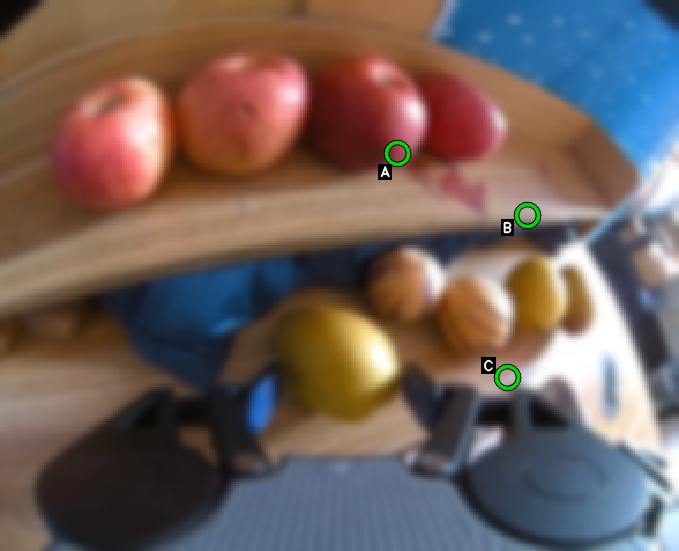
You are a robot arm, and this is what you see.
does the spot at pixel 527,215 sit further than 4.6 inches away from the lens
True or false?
true

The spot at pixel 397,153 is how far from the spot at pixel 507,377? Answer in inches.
6.9

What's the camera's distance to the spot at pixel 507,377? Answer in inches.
8.2

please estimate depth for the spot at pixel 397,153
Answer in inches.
5.7

